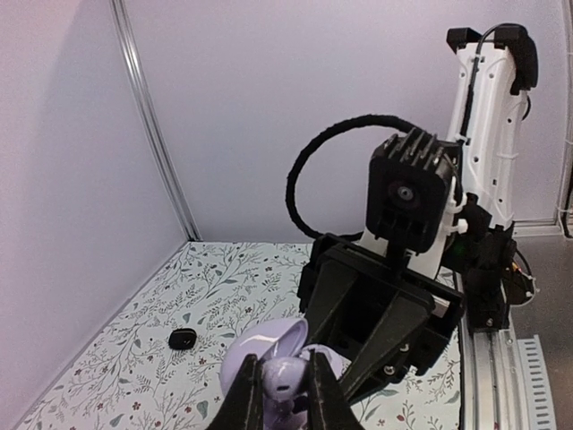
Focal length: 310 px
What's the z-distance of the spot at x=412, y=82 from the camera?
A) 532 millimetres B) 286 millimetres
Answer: A)
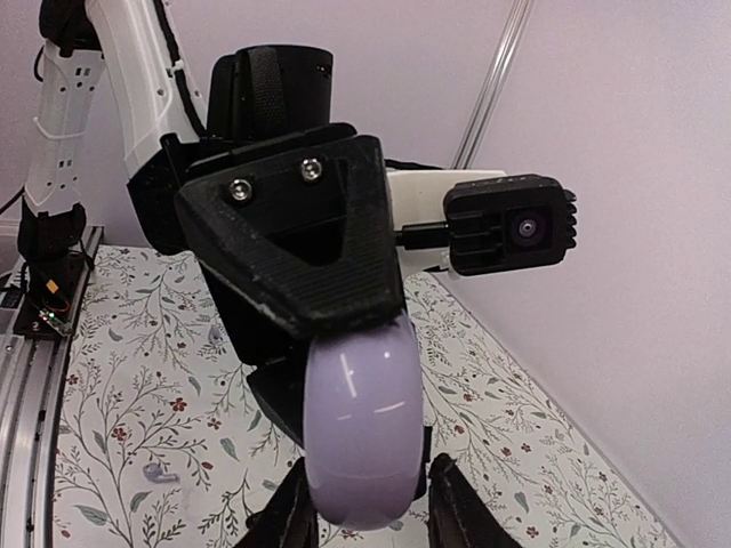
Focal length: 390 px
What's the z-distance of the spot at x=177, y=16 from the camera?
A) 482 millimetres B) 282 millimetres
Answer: A)
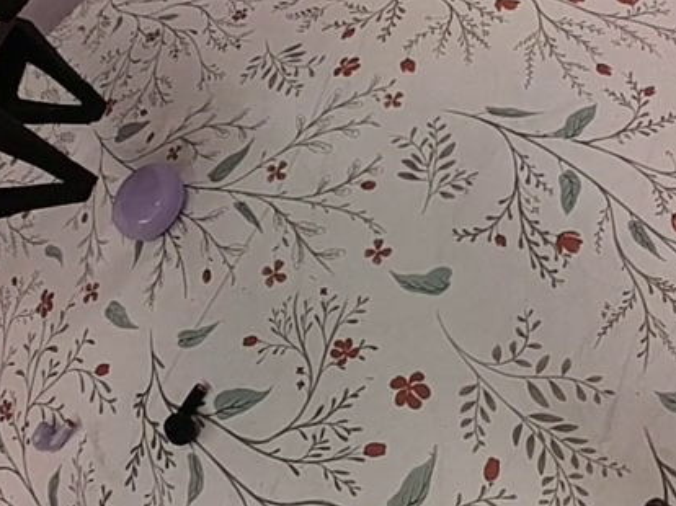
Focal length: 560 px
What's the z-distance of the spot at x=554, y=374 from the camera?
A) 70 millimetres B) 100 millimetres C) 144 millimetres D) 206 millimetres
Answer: D)
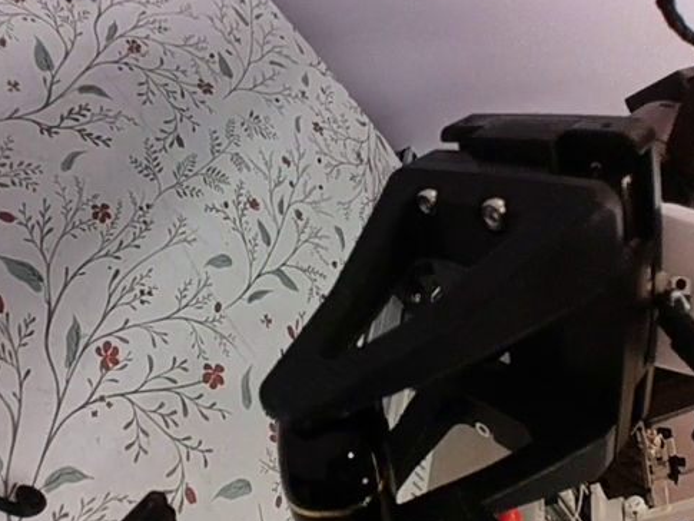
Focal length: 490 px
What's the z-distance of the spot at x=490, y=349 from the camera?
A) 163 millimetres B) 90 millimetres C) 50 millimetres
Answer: B)
